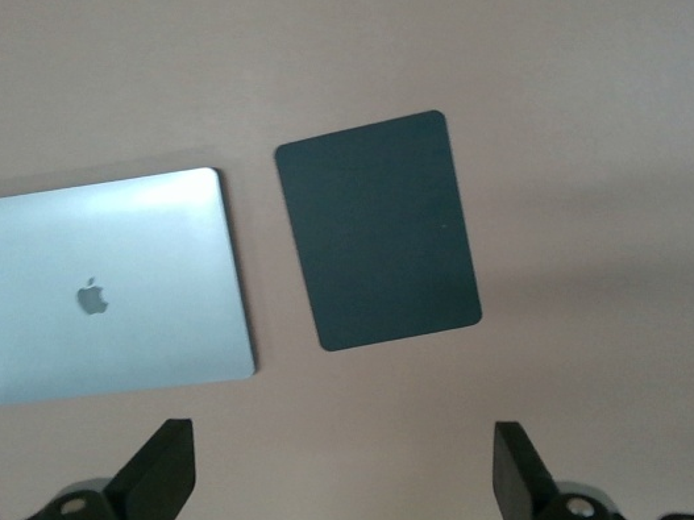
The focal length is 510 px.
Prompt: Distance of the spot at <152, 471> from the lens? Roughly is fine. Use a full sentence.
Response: The distance between the lens and the spot at <152, 471> is 12 centimetres.

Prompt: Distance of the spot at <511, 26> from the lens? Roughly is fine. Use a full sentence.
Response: The distance between the lens and the spot at <511, 26> is 44 centimetres.

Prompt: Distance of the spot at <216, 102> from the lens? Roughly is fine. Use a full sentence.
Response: The distance between the lens and the spot at <216, 102> is 48 centimetres.

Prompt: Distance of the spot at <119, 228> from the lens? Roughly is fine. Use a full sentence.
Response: The distance between the lens and the spot at <119, 228> is 51 centimetres.

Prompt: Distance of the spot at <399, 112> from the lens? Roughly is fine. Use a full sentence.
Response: The distance between the lens and the spot at <399, 112> is 47 centimetres.

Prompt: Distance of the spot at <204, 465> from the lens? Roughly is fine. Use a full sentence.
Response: The distance between the lens and the spot at <204, 465> is 56 centimetres.

